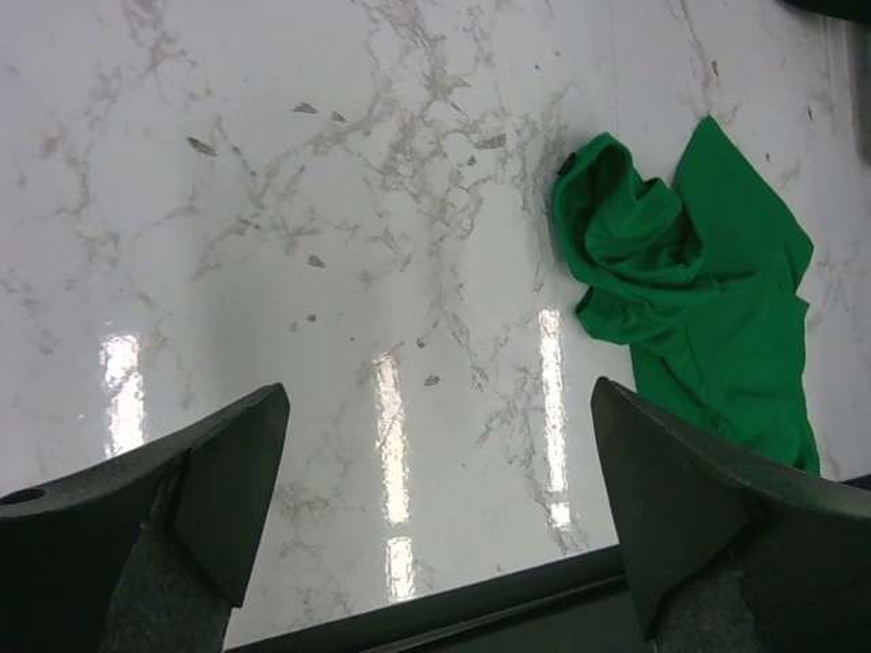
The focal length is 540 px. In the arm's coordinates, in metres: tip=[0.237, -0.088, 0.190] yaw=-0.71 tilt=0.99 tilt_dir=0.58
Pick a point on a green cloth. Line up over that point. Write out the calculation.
Green cloth: at (690, 268)
Going straight down, the gripper lands at: (321, 376)
Error right in the picture ≈ 0.239 m
Error up in the picture ≈ 0.071 m
Picture right, in the arm's axes = (cos(yaw), sin(yaw)) = (cos(-0.71), sin(-0.71)) = (0.758, -0.652)
Picture up, in the arm's axes = (-sin(yaw), cos(yaw)) = (0.652, 0.758)
Move = error right · picture right + error up · picture up = 0.239 · (0.758, -0.652) + 0.071 · (0.652, 0.758) = (0.227, -0.102) m
Goal = tip + move = (0.237, -0.088) + (0.227, -0.102) = (0.464, -0.190) m
Length of the move = √(0.227² + (-0.102)²) = 0.249 m
Lined up before the move (within 0.02 m)? 0.249 ≥ 0.02, so no
